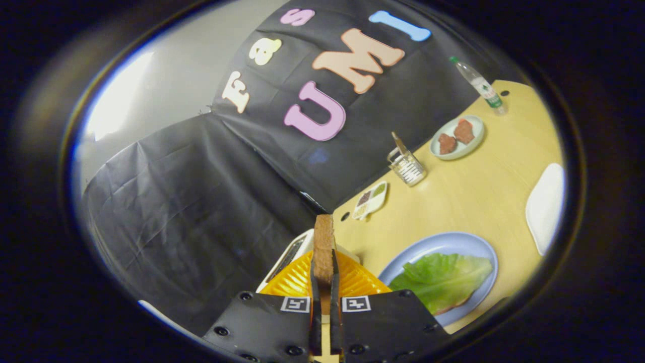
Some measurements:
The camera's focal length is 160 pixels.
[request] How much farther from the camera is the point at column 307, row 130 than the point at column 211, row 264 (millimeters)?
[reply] Approx. 363 millimetres.
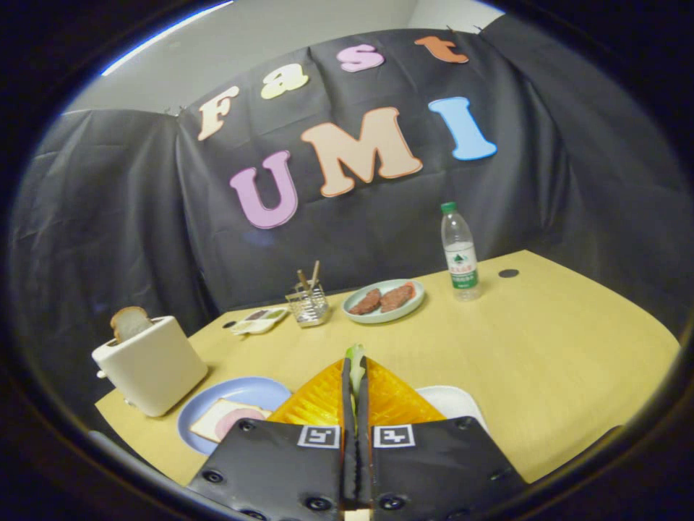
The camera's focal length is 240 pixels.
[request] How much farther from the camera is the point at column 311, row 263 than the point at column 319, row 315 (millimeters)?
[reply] Approx. 348 millimetres.
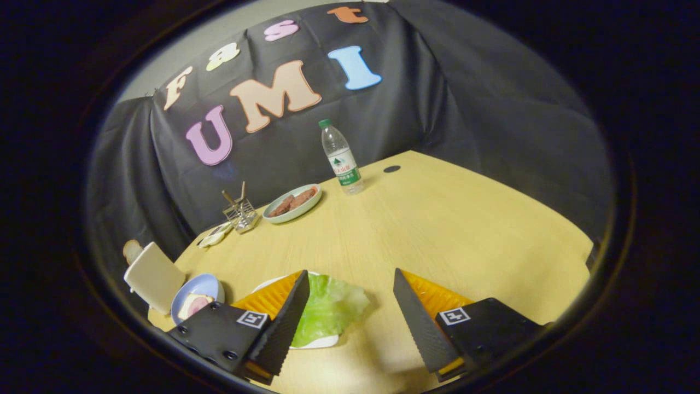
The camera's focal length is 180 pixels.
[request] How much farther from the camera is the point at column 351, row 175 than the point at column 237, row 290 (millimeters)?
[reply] Approx. 200 millimetres.
